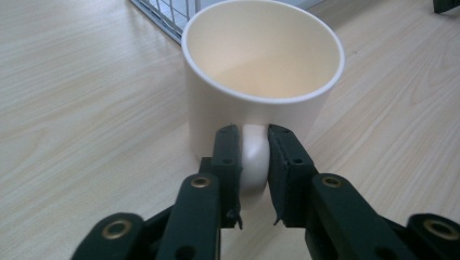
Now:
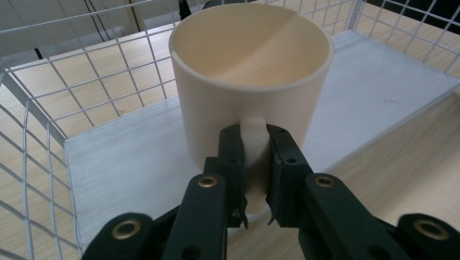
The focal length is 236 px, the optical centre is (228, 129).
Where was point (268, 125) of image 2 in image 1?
moved
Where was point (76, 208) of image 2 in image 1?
[162, 15]
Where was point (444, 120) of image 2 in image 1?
out of view
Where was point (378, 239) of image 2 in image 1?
on the gripper
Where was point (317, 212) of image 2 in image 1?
on the gripper
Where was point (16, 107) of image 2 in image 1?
out of view
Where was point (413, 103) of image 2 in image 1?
out of view
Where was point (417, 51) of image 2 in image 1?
out of view
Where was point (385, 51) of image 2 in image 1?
out of view
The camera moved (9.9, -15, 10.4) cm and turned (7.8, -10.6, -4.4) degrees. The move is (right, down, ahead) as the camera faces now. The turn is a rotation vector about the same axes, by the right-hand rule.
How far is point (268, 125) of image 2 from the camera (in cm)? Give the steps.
Match in image 1: it moved, so can't triangulate
Estimated depth ≈ 10.5 cm
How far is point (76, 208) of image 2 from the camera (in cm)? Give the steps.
Match in image 1: (162, 15)
Lens distortion: small
Without the rotation = (162, 15) rotated by (-7.8, 10.6, 4.4) degrees = (216, 52)
Parallax in y = 52 - 208 = -156 px
Pixels from centre = 52 - 129 = -77 px
Depth = (focal length · move down - pixels from centre · move ahead) / parallax = (236 · (-15) - (-77) · 10.4) / (-156) = (-3540 - (-800.8)) / (-156) = -2739.2 / (-156) = 17.6 cm
